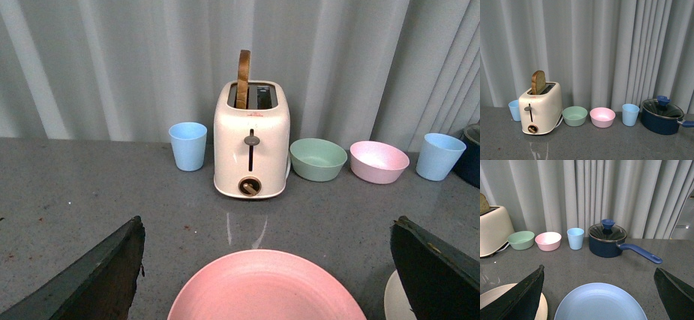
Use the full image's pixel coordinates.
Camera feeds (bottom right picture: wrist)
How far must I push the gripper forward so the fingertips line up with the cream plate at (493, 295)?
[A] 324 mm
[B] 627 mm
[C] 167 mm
[C]
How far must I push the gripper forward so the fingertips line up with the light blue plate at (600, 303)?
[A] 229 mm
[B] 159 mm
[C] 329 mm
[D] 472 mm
[B]
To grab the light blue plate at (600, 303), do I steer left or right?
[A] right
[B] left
[A]
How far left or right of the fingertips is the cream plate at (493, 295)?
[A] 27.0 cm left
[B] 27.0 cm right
[A]
